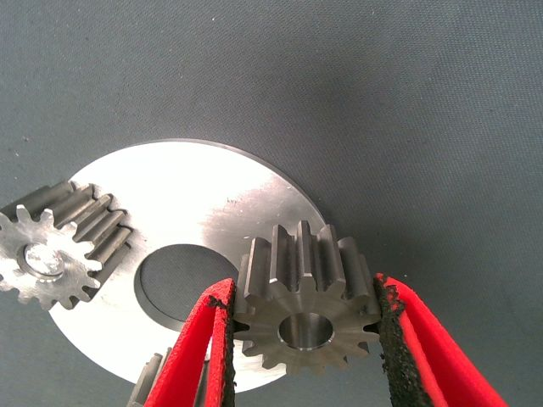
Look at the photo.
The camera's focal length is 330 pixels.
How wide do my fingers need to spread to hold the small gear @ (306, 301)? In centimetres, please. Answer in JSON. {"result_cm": 3.6}
